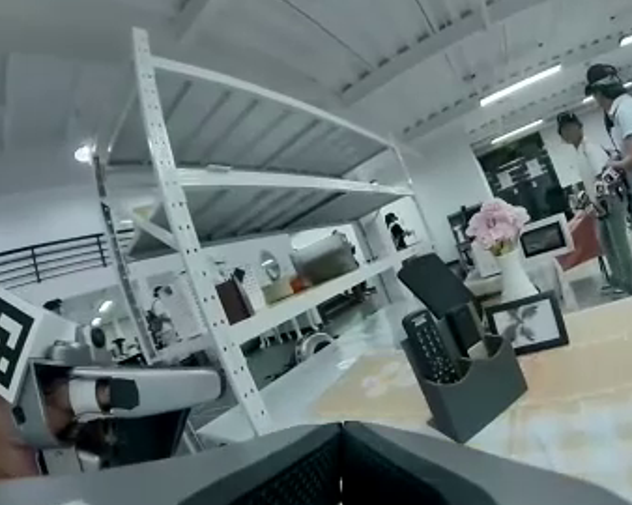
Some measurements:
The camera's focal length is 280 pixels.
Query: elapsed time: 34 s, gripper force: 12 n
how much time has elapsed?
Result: 34 seconds
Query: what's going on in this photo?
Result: it's a tilted view of a big bright room with a white metal shelf rack, a table holding a few items, and people standing off to the right.
Query: Is the point at 118,146 farther from the camera than the point @ 483,388?
Result: yep
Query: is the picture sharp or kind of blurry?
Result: it's a bit soft and blurry, especially in the background.
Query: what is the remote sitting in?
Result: it's in a dark grey organizer box on the table.
